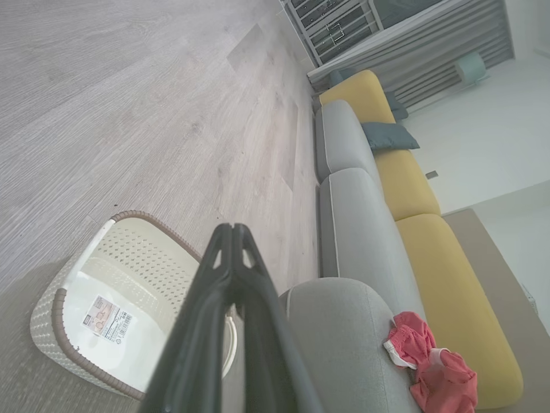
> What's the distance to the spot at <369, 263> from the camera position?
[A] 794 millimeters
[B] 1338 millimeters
B
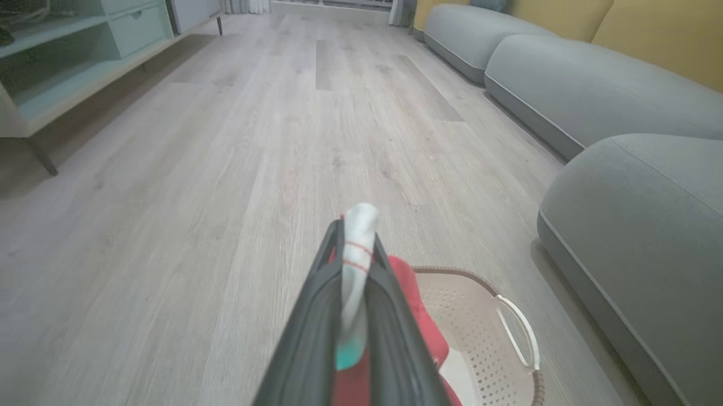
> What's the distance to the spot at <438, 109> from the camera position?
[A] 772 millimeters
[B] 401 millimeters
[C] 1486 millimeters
C
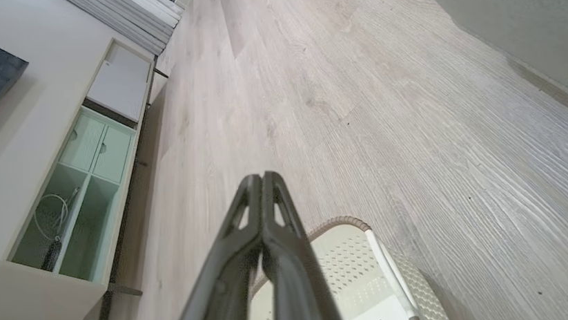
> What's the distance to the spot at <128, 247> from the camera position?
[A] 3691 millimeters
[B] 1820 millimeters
B
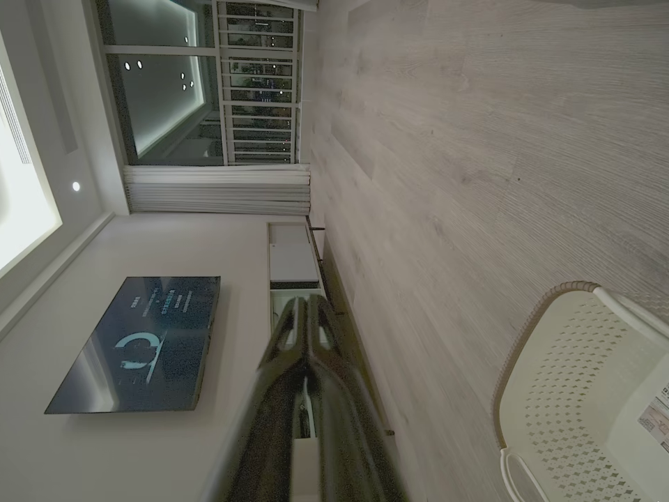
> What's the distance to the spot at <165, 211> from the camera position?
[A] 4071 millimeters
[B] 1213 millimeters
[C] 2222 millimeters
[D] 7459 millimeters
A
